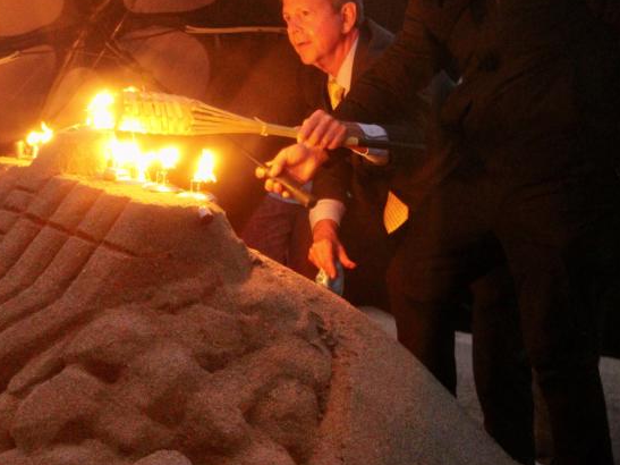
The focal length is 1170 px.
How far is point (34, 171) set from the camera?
12.1 feet

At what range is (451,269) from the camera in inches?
143

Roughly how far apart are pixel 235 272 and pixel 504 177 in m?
0.85

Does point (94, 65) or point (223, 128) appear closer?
point (223, 128)

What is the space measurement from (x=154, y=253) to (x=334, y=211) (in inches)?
36.0

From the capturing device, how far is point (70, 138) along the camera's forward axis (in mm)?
3717

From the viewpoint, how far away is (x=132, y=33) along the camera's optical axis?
4871mm

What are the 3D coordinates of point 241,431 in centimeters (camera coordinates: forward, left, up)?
(300, 17, -51)

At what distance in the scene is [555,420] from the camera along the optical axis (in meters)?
3.47

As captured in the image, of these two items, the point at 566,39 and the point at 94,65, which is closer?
the point at 566,39

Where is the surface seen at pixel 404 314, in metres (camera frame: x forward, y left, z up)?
(3.79, -0.30, -0.26)

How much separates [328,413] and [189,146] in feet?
6.00

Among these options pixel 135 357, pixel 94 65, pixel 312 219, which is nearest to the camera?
pixel 135 357

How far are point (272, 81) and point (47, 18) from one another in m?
1.00

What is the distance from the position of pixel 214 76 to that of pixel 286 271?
1920mm

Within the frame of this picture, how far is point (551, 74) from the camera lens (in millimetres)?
3376

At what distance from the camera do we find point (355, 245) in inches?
245

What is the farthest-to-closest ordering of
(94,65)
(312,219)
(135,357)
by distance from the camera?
(94,65)
(312,219)
(135,357)

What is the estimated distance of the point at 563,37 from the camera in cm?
337

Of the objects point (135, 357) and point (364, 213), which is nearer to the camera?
point (135, 357)

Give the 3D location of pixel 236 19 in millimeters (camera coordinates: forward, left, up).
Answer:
(5143, 327, 945)

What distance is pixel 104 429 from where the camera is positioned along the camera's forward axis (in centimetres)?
296

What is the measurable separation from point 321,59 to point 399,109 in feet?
1.80
